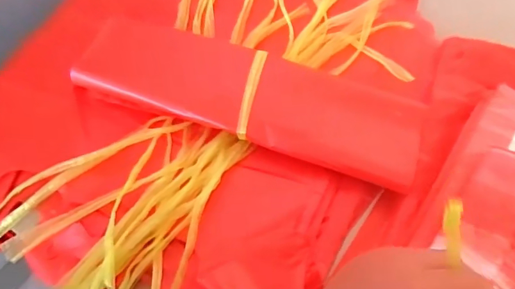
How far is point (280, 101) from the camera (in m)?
0.459
